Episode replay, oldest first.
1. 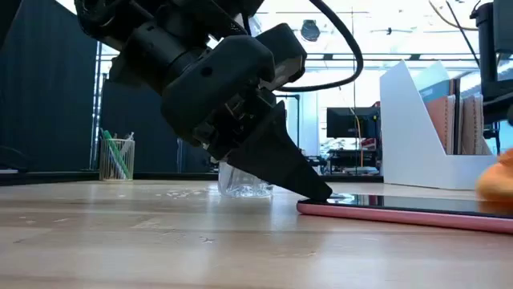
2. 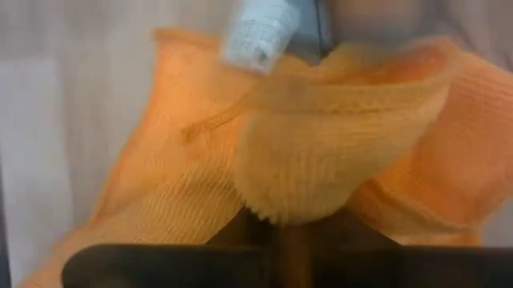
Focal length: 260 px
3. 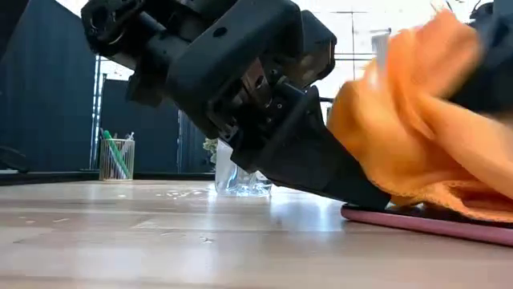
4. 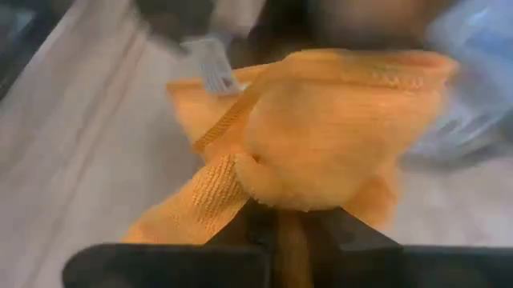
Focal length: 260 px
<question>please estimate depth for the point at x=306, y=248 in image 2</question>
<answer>0.078 m.</answer>
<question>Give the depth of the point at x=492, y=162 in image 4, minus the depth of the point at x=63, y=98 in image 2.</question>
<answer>0.177 m.</answer>
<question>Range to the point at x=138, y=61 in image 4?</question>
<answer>0.242 m.</answer>
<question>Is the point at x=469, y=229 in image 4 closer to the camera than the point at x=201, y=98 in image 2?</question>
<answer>No.</answer>
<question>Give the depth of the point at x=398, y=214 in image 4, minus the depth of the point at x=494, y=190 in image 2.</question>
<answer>0.108 m.</answer>
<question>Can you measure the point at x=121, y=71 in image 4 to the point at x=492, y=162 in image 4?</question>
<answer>0.408 m.</answer>
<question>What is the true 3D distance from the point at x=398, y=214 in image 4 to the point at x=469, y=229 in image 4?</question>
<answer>0.072 m.</answer>
